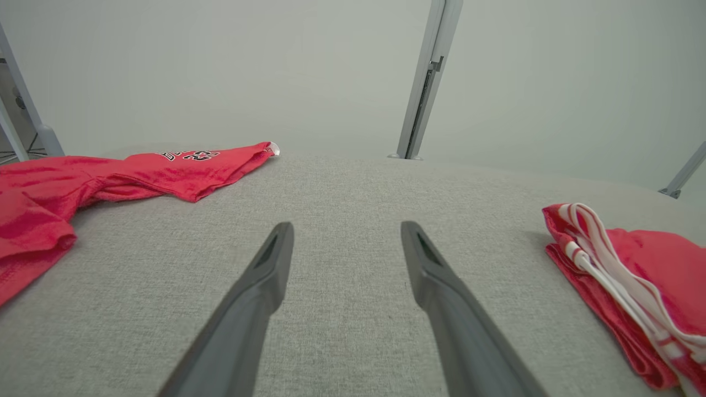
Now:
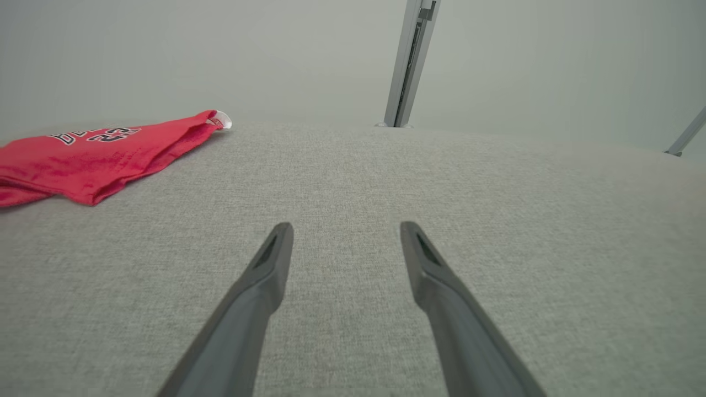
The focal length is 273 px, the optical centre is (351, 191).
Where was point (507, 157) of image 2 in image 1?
[492, 186]
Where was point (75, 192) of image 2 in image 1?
[182, 192]
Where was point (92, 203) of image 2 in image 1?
[194, 200]
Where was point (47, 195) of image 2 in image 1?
[161, 193]
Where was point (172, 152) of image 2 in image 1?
[242, 170]
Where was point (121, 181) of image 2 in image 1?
[212, 187]
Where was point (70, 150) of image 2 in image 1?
[175, 164]
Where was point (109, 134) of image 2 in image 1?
[197, 155]
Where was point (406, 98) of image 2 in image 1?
[416, 134]
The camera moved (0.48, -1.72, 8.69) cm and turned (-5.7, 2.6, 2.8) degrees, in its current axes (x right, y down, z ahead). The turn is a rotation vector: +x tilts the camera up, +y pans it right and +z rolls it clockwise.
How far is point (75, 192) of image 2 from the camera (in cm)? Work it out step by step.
Match in image 1: (182, 192)
Lens distortion: too large to triangulate
Depth ~ 18.0 cm
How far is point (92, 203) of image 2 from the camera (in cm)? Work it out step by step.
Match in image 1: (194, 200)
Lens distortion: too large to triangulate
Depth ~ 17.8 cm
